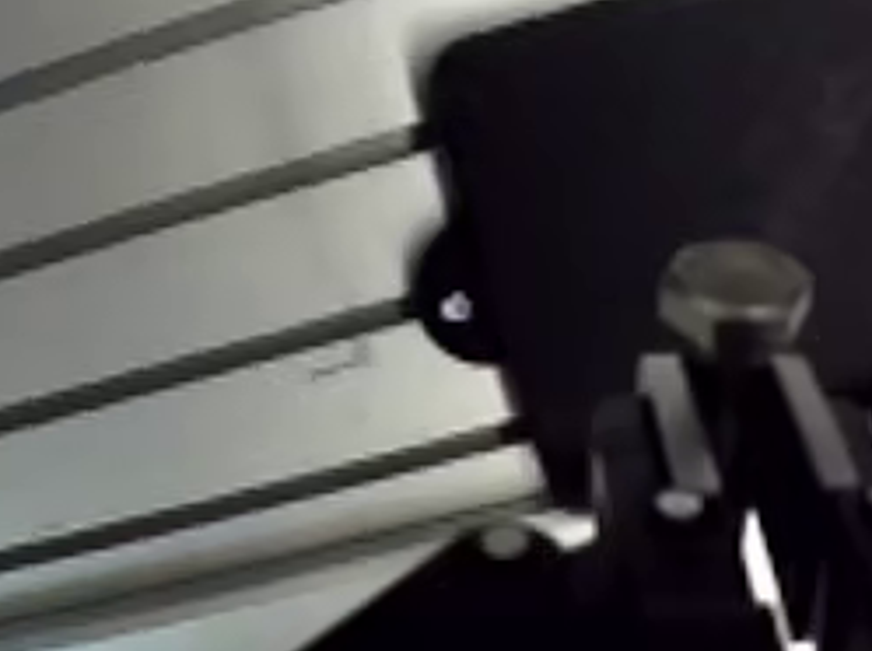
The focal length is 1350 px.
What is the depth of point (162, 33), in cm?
38.2
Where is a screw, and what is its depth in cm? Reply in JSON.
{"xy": [737, 285], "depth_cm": 17.0}
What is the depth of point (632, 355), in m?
0.409
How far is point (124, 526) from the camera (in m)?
0.439
